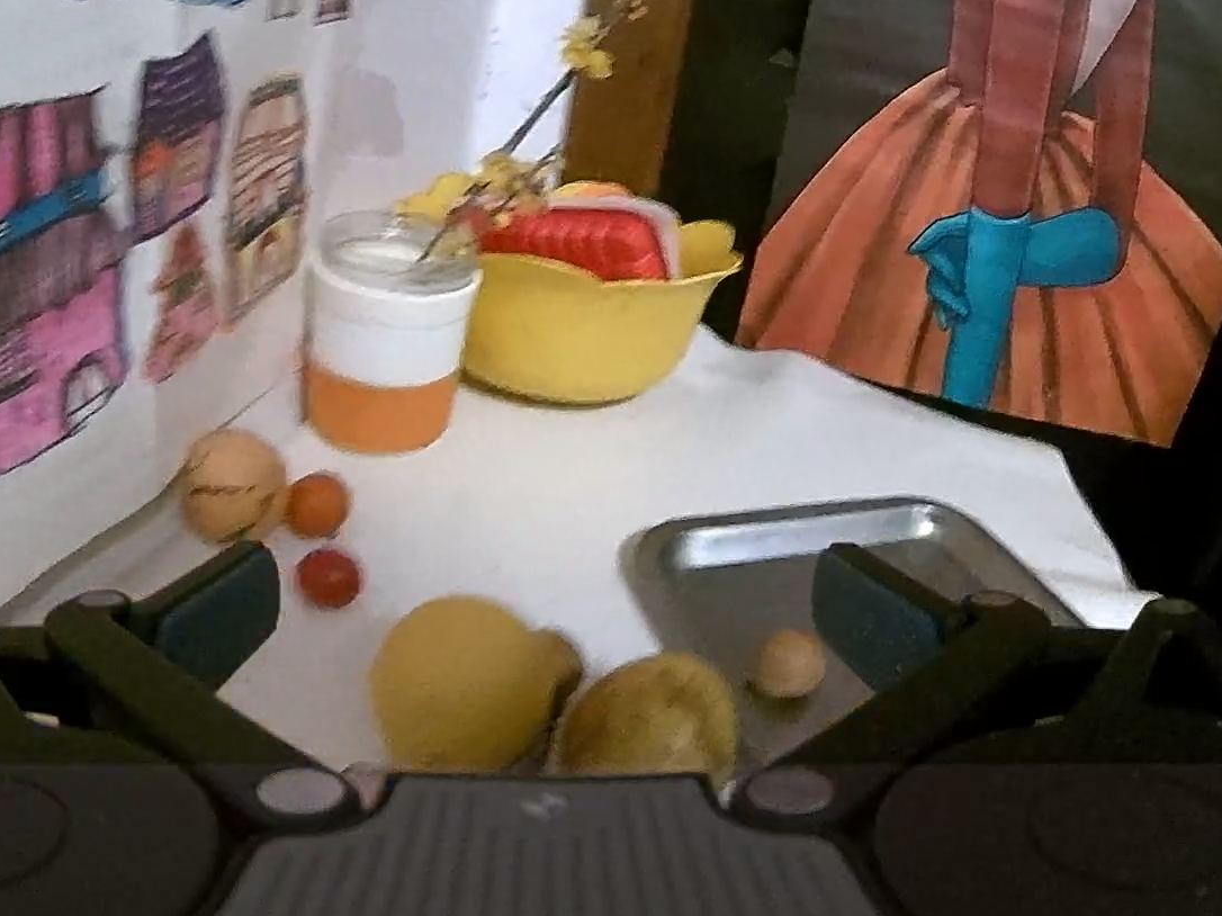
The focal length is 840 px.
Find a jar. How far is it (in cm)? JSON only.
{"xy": [384, 311], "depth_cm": 38.4}
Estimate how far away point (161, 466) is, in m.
0.298
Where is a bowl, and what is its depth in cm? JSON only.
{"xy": [566, 335], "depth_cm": 46.3}
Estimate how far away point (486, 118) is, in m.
0.644
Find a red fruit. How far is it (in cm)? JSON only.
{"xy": [328, 575], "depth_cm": 30.6}
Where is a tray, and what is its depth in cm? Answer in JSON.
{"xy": [716, 585], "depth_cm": 36.6}
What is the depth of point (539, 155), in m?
0.648
